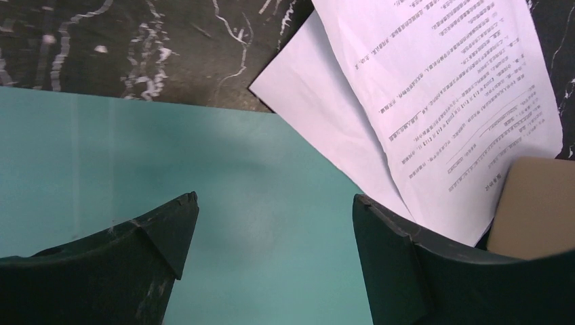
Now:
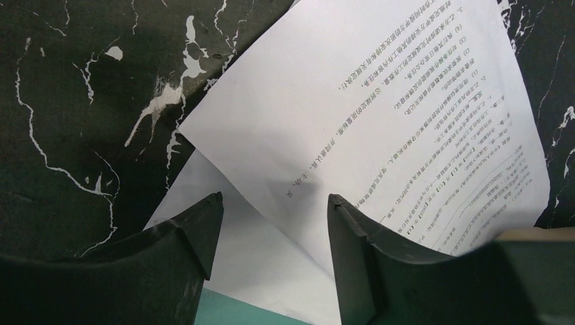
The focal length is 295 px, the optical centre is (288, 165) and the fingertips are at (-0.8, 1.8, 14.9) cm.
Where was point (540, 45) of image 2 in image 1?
[553, 6]
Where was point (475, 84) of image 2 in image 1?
[495, 23]
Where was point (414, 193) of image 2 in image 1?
[443, 102]
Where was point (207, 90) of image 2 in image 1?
out of view
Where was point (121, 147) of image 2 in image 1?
[257, 13]
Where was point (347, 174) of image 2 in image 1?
[395, 69]
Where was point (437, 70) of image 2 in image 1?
[465, 6]
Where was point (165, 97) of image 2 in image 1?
out of view
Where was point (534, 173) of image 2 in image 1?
[546, 115]
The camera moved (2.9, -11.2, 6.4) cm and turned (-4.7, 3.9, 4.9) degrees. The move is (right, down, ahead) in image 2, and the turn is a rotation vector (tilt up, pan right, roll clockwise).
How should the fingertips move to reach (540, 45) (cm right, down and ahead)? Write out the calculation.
Match in image 1: (553, 6)
Lens distortion: small
With the camera's turn undone = (553, 6) rotated by (4.7, -3.9, -4.9) degrees = (516, -38)
Parallax in y = -38 − 45 = -83 px
Pixels from centre = -38 − 165 = -203 px
Depth = (focal length × move down − pixels from centre × move ahead) / parallax = (295 × (-11.2) − (-203) × 6.4) / (-83) = (-3304 − (-1299.2)) / (-83) = -2004.8 / (-83) = 24.2 cm
Right of the camera ≈ 21.0 cm
Down from the camera ≈ -9.9 cm
From the fingertips = (right, down, depth) − fingertips = (21.0, -9.9, 24.2) − (-0.8, 1.8, 14.9) = (21.8, -11.7, 9.3) cm
Would the fingertips close on that exact spot? no
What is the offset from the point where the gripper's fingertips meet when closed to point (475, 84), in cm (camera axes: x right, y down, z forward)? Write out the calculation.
Match in image 1: (495, 23)
Lens distortion: small
With the camera's turn undone = (495, 23) rotated by (4.7, -3.9, -4.9) degrees = (461, -18)
Parallax in y = -18 − 84 = -102 px
Pixels from centre = -18 − 165 = -183 px
Depth = (focal length × move down − pixels from centre × move ahead) / parallax = (295 × (-11.2) − (-183) × 6.4) / (-102) = (-3304 − (-1171.2)) / (-102) = -2132.8 / (-102) = 20.9 cm
Right of the camera ≈ 13.5 cm
Down from the camera ≈ -5.8 cm
From the fingertips = (right, down, depth) − fingertips = (13.5, -5.8, 20.9) − (-0.8, 1.8, 14.9) = (14.3, -7.6, 6.0) cm
Would the fingertips close on that exact spot? no
